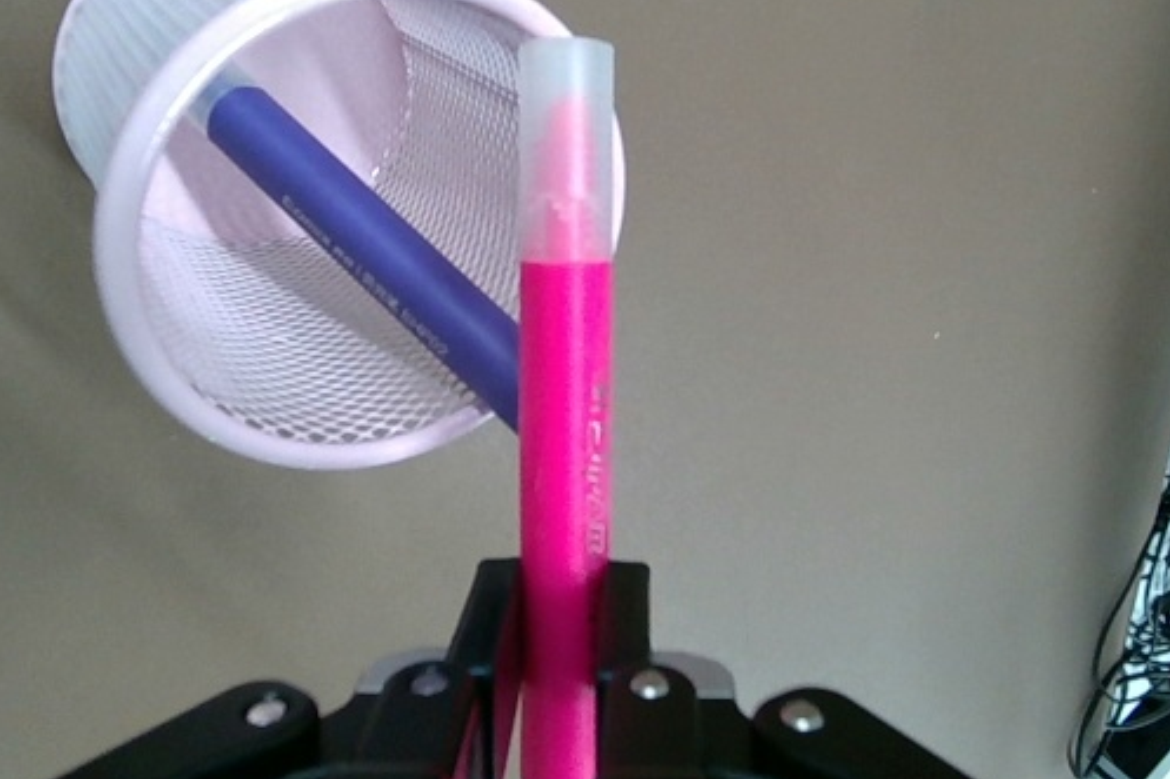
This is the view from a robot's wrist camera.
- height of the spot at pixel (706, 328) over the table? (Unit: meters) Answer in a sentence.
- The spot at pixel (706, 328) is 0.00 m above the table.
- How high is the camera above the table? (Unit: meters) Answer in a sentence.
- The lens's height over the table is 0.23 m.
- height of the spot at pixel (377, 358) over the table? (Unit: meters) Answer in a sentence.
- The spot at pixel (377, 358) is 0.07 m above the table.
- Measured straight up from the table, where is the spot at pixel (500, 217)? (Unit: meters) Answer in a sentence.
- Relative to the table, the height of the spot at pixel (500, 217) is 0.06 m.
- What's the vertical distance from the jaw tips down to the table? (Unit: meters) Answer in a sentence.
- To bring its tips level with the table, the hand must descend 0.13 m.
